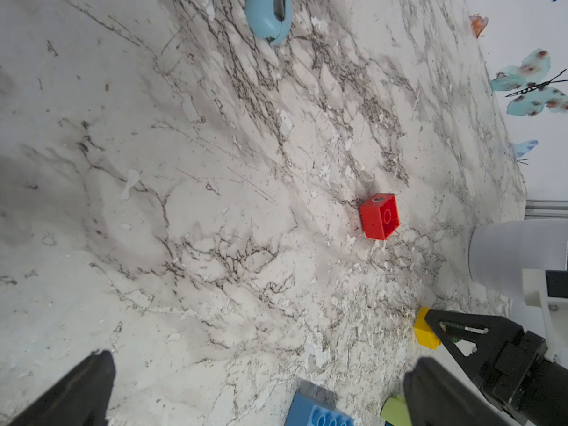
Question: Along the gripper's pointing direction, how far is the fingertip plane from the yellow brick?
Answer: around 19.7 cm

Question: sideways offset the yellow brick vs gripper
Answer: right: 20.0 cm

